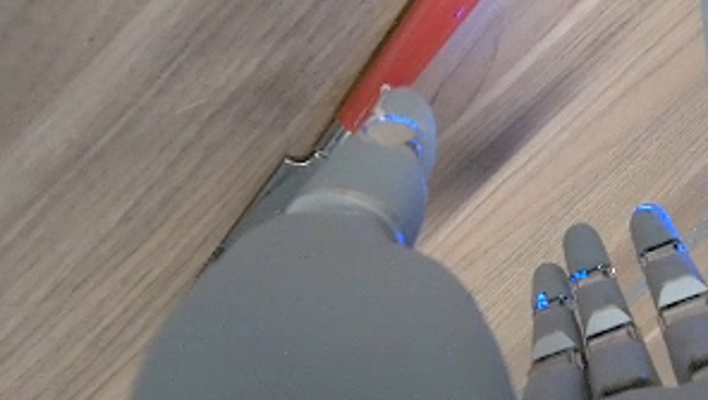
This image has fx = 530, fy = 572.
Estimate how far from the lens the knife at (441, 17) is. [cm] 19.6 centimetres.
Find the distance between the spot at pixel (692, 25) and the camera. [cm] 25.1 centimetres.
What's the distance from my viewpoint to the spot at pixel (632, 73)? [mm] 257 millimetres.
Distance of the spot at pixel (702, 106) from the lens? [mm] 290 millimetres.
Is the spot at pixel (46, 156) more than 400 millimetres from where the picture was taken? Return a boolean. False
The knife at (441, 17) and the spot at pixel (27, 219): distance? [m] 0.150 metres.
